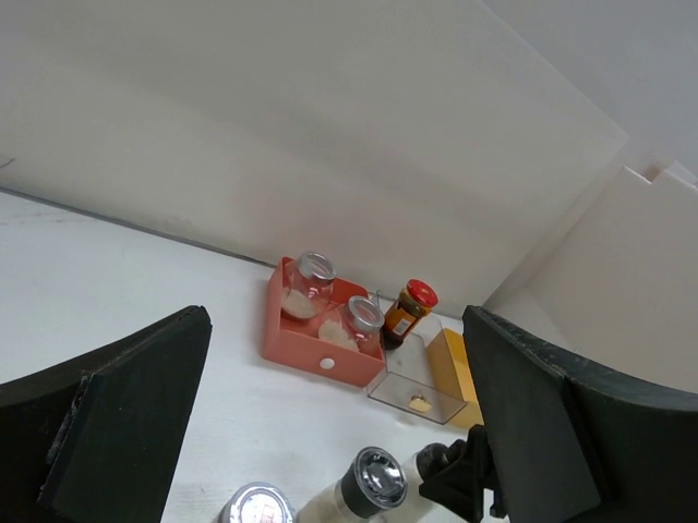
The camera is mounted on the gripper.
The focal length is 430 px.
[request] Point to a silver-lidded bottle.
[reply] (376, 479)
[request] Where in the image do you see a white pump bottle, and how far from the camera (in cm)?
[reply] I'd need a view that shows the white pump bottle, and this one doesn't.
